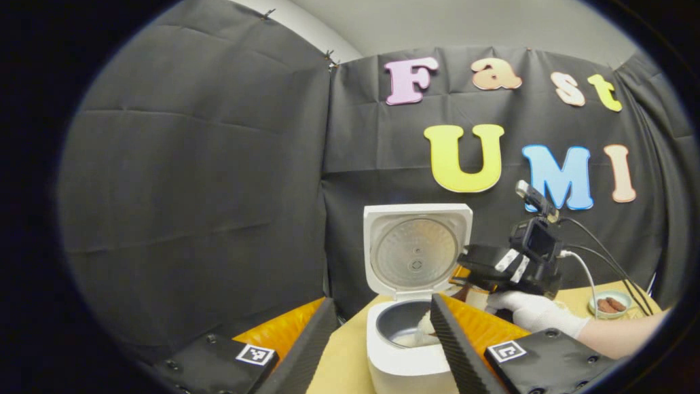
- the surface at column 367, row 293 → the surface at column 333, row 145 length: 36in
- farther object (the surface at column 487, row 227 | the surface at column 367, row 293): the surface at column 367, row 293
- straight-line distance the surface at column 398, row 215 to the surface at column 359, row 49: 125in
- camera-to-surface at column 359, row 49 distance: 97in
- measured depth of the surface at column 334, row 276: 45in
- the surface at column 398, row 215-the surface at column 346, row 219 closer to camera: the surface at column 398, row 215
